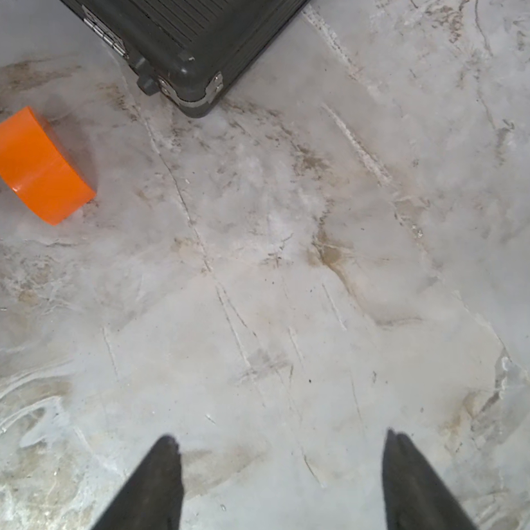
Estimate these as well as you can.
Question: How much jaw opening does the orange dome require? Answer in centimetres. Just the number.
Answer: 3.2

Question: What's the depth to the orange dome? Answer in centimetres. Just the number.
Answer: 24.3

